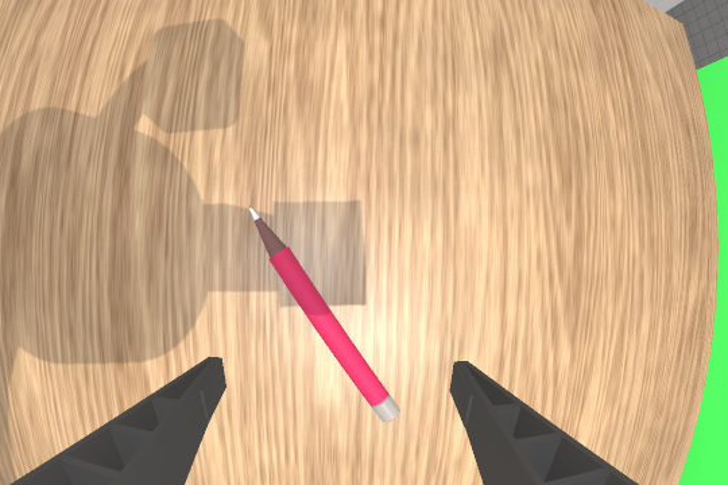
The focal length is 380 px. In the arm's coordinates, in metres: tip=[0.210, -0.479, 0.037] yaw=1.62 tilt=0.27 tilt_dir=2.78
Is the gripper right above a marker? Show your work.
Marker: pixel (326, 324)
Spot straight below the gripper: (323, 324)
Offset right in the image ≈ 0.002 m
Offset up in the image ≈ 0.001 m
Image right, in the arm's axes = (cos(yaw), sin(yaw)) = (cos(1.62), sin(1.62)) = (-0.049, 0.999)
Image up, in the arm's axes = (-sin(yaw), cos(yaw)) = (-0.999, -0.049)
Move = offset right × image right + offset up × image up = 0.002 × (-0.049, 0.999) + 0.001 × (-0.999, -0.049) = (-0.001, 0.002) m
Target = tip + move = (0.210, -0.479) + (-0.001, 0.002) = (0.209, -0.477) m
Distance to move = √((-0.001)² + 0.002²) = 0.002 m
Lined up (within 0.02 m)? 0.002 < 0.02, so yes
